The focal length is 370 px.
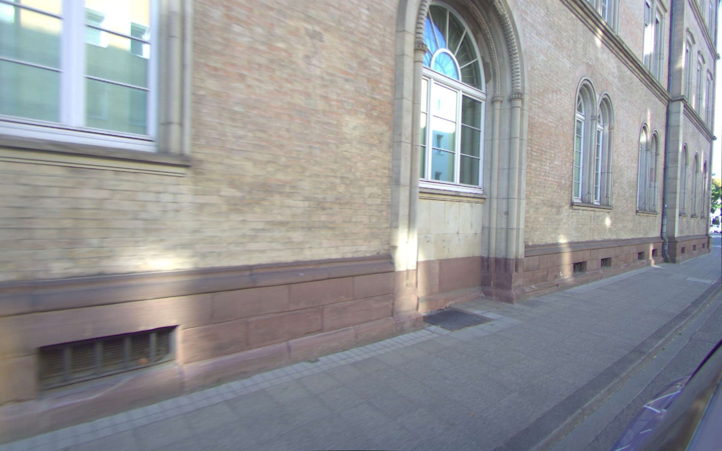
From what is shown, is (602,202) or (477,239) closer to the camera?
(477,239)

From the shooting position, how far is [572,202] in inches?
319

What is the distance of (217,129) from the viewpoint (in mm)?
3092

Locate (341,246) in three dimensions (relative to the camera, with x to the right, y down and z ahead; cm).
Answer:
(-16, 26, 398)

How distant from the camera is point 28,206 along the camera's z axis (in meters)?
2.34

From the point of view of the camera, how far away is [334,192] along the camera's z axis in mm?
3916

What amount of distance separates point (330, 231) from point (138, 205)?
5.84ft

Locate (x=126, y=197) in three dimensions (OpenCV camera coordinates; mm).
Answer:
(-1645, -165, 2672)

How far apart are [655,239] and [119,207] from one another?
15.5 m

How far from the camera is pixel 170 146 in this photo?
2877 mm

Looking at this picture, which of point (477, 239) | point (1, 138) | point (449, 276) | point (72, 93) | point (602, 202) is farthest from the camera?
point (602, 202)

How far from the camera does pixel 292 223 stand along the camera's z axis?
3577 mm

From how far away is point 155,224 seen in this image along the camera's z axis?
282 centimetres

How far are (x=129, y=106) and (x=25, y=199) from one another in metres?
1.23

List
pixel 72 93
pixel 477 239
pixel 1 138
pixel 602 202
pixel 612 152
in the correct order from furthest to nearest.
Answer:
pixel 612 152
pixel 602 202
pixel 477 239
pixel 72 93
pixel 1 138

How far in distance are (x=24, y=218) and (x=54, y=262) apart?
32 cm

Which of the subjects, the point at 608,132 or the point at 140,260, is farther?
the point at 608,132

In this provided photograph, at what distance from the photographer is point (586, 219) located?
8640 millimetres

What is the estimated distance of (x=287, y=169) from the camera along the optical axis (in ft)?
11.6

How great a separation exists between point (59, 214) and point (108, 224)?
27 centimetres

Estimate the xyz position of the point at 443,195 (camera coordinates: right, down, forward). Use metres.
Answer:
(1.36, -0.39, 5.80)

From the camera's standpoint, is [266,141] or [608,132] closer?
[266,141]

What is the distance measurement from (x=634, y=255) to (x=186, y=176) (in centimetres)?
1271
